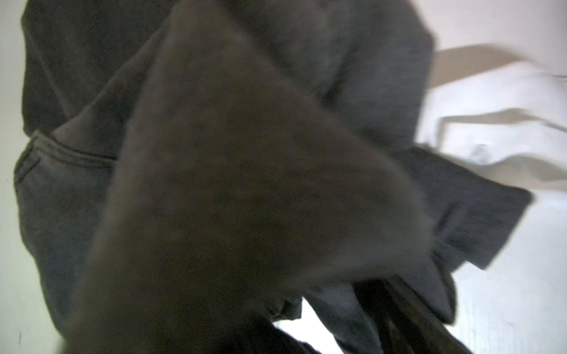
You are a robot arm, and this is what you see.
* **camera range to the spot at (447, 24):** 14.1 cm.
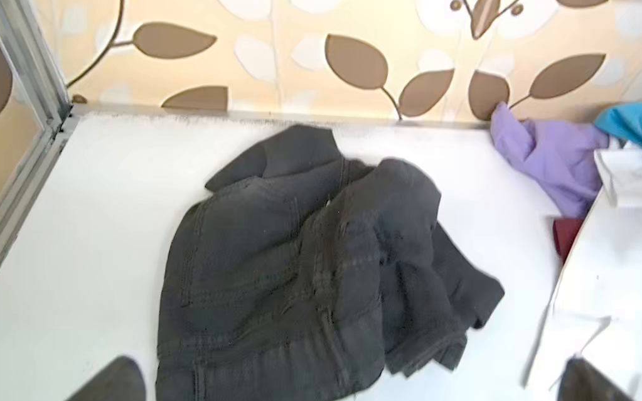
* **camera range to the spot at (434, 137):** 63.0 cm.
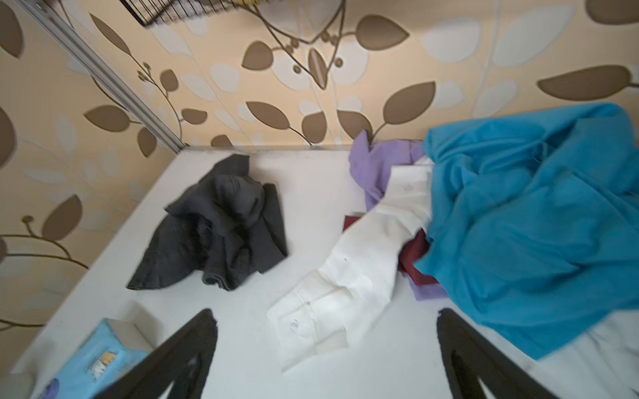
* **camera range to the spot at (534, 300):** 22.4 cm.
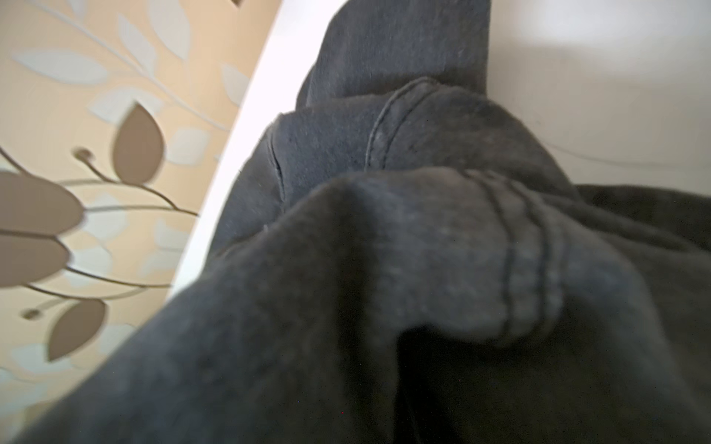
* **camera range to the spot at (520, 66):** 11.3 cm.
